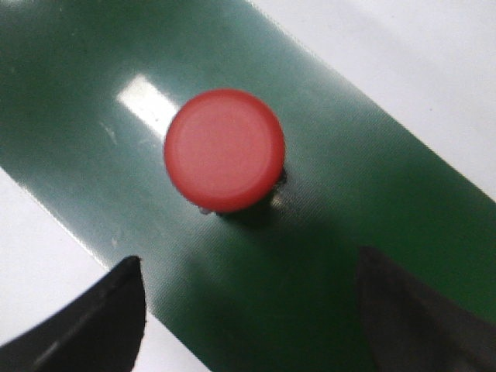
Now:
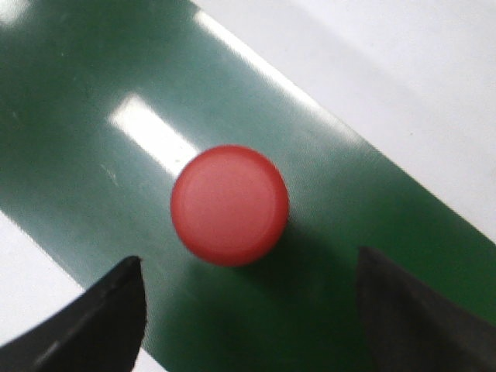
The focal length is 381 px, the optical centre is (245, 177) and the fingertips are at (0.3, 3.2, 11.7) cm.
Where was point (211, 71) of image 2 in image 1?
[213, 27]
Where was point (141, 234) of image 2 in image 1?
[139, 191]
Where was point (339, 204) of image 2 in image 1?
[340, 164]
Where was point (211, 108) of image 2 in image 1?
[212, 65]
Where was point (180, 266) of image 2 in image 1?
[178, 223]
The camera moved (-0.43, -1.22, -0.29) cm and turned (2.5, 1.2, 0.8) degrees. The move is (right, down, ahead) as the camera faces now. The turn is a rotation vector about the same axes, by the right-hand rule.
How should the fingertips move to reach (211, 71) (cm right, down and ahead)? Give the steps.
Match in image 1: (213, 27)
Lens distortion: small
Corrected for the turn = (213, 27) rotated by (-2.5, -1.2, -0.8) degrees = (204, 46)
Disparity in y = 46 - 71 = -25 px
Pixels from centre = 46 - 177 = -131 px
Depth = (focal length * move down - pixels from centre * move ahead) / disparity = (381 * (-1.22) - (-131) * (-0.29)) / (-25) = (-464.82 - 37.99) / (-25) = -502.81 / (-25) = 20.1 cm
Right of the camera = (x - centre x) * depth / focal length = (211 - 245) * 20.1 / 381 = -1.8 cm
Down from the camera = (y - centre y) * depth / focal length = (71 - 177) * 20.1 / 381 = -5.6 cm
Offset = (right, down, depth) - fingertips = (-1.8, -5.6, 20.1) - (0.3, 3.2, 11.7) = (-2.1, -8.8, 8.4) cm
Between the fingers? no
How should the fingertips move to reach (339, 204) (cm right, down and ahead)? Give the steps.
Match in image 1: (340, 164)
Lens distortion: small
Corrected for the turn = (340, 164) rotated by (-2.5, -1.2, -0.8) degrees = (331, 179)
Disparity in y = 179 - 204 = -25 px
Pixels from centre = 179 - 177 = 2 px
Depth = (focal length * move down - pixels from centre * move ahead) / disparity = (381 * (-1.22) - 2 * (-0.29)) / (-25) = (-464.82 - (-0.58)) / (-25) = -464.24 / (-25) = 18.6 cm
Right of the camera = (x - centre x) * depth / focal length = (339 - 245) * 18.6 / 381 = 4.6 cm
Down from the camera = (y - centre y) * depth / focal length = (204 - 177) * 18.6 / 381 = 1.3 cm
Offset = (right, down, depth) - fingertips = (4.6, 1.3, 18.6) - (0.3, 3.2, 11.7) = (4.3, -1.9, 6.9) cm
Between the fingers? no
